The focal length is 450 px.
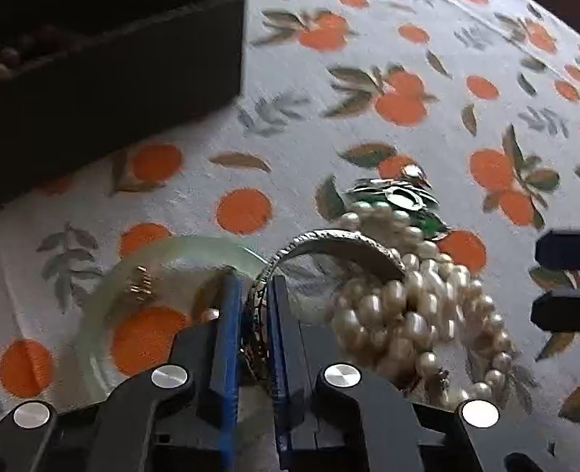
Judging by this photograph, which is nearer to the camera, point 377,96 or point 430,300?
point 430,300

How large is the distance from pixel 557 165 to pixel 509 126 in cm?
3.4

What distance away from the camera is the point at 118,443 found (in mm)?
64

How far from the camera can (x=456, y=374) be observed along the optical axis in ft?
0.471

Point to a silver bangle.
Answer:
(342, 248)

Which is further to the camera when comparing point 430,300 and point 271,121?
point 271,121

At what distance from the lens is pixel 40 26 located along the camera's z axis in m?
0.204

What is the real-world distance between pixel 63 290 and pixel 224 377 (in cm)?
8.7

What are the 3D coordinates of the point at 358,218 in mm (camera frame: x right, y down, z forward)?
(25, -6, 162)

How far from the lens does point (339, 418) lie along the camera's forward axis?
0.078 m

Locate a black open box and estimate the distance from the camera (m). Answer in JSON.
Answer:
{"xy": [82, 63], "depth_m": 0.131}

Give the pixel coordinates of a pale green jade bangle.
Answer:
(104, 309)

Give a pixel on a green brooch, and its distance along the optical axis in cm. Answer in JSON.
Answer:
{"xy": [393, 197], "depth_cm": 17.2}

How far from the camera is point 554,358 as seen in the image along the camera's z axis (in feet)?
0.479

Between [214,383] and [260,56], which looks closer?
[214,383]

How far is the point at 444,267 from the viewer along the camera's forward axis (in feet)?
0.488

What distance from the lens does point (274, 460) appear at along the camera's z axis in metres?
0.121

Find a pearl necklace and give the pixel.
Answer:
[422, 309]

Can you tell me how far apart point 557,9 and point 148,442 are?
53.20 inches

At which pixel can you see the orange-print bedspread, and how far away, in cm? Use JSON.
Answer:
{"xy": [400, 35], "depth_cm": 24.6}

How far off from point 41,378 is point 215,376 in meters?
0.078

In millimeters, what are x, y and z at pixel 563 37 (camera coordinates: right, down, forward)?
(228, -150, 285)

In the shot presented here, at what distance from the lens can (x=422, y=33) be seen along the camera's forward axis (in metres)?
0.252
